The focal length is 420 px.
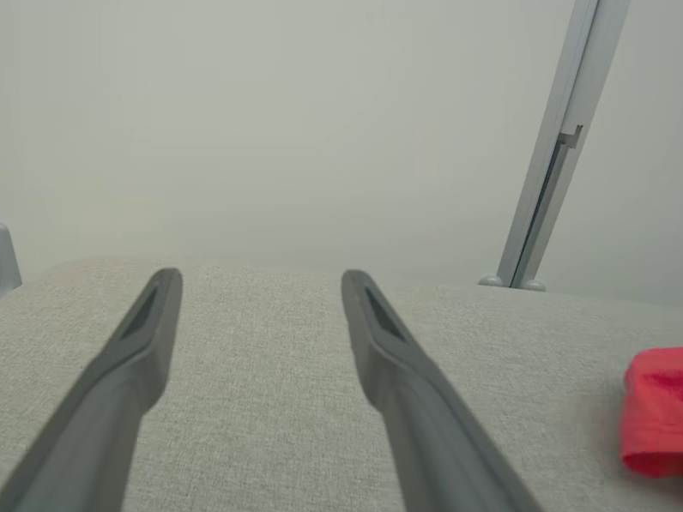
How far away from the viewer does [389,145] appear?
0.685 meters

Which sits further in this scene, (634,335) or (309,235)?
(309,235)

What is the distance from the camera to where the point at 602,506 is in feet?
0.769

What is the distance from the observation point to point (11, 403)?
9.44 inches

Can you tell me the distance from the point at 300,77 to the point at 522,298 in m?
0.444

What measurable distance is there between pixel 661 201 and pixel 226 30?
2.375 feet

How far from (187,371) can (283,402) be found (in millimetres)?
73

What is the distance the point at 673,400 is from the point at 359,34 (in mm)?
567

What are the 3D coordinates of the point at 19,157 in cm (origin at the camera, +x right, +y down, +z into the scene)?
(-60.6, -18.8, 69.7)

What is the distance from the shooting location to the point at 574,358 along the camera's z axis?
35.3cm

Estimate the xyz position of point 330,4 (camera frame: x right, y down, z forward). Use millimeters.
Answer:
(-15, -363, 601)

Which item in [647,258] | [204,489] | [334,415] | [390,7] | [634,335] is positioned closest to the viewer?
[204,489]

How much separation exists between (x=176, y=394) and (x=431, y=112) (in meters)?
0.562

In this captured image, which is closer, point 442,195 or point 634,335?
point 634,335

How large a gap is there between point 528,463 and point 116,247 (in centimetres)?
76.8

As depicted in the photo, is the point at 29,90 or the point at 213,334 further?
the point at 29,90

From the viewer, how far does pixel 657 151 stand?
68.6 centimetres

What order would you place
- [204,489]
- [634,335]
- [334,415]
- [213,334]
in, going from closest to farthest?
1. [204,489]
2. [334,415]
3. [213,334]
4. [634,335]

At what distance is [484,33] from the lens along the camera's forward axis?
61.8cm

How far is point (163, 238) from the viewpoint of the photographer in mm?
763

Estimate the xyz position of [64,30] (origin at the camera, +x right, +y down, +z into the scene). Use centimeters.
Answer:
(-44.7, -37.1, 60.8)

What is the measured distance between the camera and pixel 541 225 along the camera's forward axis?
0.743m

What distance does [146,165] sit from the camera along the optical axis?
0.702 meters
